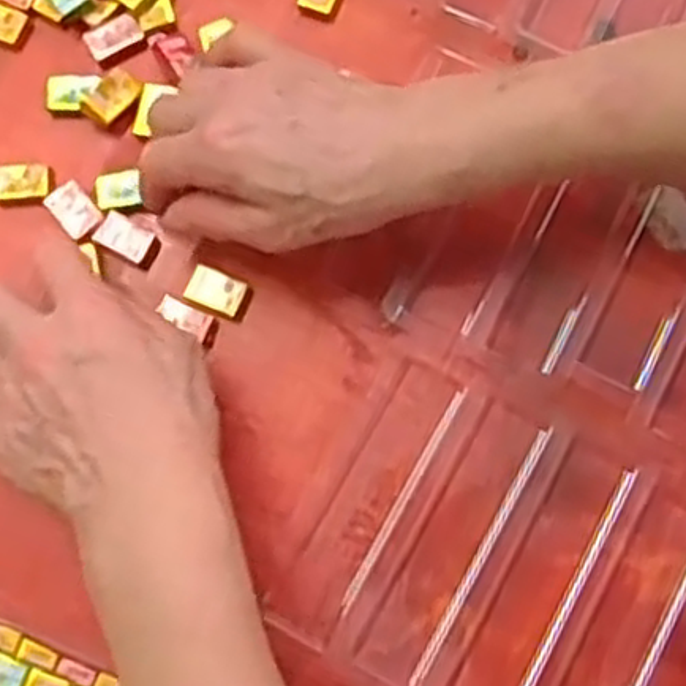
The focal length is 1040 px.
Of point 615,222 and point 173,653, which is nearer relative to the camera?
point 173,653

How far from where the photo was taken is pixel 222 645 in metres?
0.348

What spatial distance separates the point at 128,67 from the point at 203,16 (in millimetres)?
44

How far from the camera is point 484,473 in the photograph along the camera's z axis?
446 millimetres

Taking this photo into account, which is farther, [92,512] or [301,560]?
[301,560]

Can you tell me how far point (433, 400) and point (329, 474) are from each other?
0.180 feet

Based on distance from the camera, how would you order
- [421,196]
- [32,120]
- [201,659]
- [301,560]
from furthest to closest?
1. [32,120]
2. [301,560]
3. [421,196]
4. [201,659]

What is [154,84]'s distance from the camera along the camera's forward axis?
1.571ft

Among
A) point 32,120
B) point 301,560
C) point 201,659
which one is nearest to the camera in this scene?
point 201,659

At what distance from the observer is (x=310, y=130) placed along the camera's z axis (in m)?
0.400

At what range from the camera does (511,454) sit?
0.447 metres

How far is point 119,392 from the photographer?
38.2 cm

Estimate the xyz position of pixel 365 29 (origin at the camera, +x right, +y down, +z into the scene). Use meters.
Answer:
(0.011, -0.151, 0.488)

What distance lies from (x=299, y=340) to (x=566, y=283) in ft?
0.399

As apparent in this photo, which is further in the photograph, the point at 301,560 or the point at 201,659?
the point at 301,560

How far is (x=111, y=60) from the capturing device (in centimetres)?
48.8

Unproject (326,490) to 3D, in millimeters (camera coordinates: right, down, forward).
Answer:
(-7, 62, 449)

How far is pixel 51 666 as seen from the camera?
0.428m

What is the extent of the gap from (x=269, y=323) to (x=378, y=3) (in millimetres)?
164

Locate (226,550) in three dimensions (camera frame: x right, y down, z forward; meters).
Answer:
(-0.040, 0.071, 0.364)

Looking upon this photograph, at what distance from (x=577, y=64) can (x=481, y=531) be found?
19.6cm

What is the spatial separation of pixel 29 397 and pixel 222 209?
0.341 feet

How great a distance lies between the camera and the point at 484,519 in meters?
0.444
